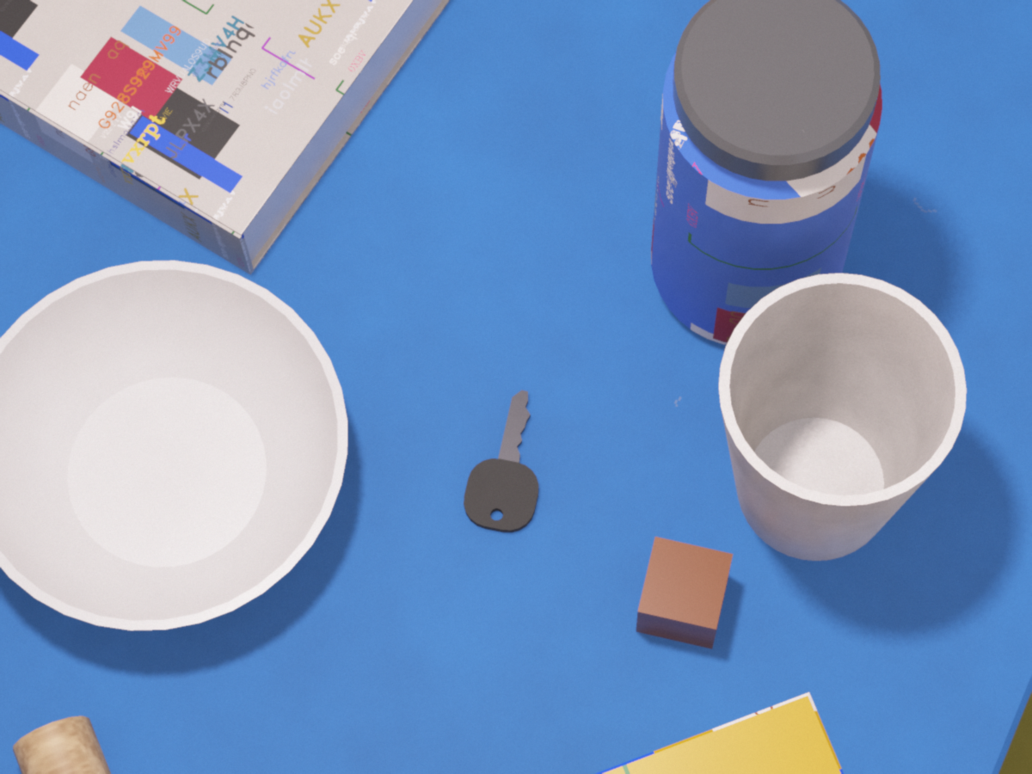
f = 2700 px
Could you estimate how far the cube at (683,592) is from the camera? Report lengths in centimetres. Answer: 82.6cm
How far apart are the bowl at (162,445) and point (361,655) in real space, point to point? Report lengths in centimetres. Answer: 9.4cm
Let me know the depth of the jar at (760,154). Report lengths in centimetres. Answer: 74.3cm
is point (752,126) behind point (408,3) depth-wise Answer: no
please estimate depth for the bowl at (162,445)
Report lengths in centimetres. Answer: 86.7cm
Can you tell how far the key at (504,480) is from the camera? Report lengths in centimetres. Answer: 86.2cm
